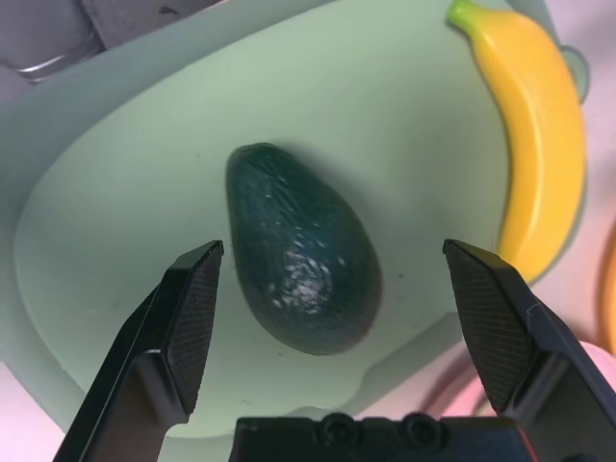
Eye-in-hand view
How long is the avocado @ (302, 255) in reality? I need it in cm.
Approximately 8.7cm.
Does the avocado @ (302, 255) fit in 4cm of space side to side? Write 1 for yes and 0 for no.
0
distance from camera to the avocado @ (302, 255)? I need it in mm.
It's about 141mm away.
